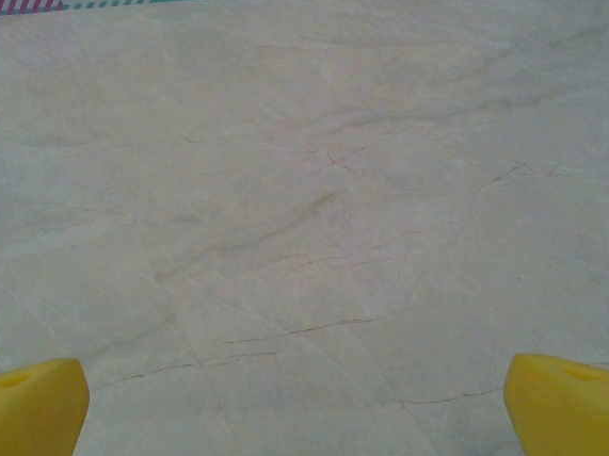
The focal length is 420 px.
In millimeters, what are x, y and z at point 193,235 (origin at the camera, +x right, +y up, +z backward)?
(-53, -4, -200)

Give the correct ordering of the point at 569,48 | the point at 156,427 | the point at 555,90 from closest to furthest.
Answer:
the point at 156,427
the point at 555,90
the point at 569,48

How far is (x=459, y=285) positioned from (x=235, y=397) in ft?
0.333

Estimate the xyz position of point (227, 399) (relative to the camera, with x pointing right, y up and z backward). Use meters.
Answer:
(-0.028, -0.063, -0.153)

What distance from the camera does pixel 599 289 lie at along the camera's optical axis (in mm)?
175

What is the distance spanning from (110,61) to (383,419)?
0.991 ft

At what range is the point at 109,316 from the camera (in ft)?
0.574

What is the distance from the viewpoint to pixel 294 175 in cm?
22.2

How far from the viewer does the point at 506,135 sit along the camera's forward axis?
9.24 inches

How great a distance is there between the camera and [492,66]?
27.7cm

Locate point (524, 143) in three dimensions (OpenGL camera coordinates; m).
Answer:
(0.119, 0.046, -0.230)

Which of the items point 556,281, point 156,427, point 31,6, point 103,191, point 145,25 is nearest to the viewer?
point 156,427

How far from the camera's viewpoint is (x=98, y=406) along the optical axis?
152 mm

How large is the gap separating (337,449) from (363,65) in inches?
9.27

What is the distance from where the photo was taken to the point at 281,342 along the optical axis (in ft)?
0.544

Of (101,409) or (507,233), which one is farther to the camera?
(507,233)

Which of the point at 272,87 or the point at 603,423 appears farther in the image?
the point at 272,87

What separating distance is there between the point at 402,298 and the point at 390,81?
158 mm

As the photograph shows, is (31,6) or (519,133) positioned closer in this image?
(519,133)

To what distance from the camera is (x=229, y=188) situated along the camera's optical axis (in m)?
0.219

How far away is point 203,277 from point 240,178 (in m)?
0.062

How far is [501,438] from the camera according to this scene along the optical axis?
0.468ft

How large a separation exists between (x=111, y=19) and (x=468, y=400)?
38.0cm
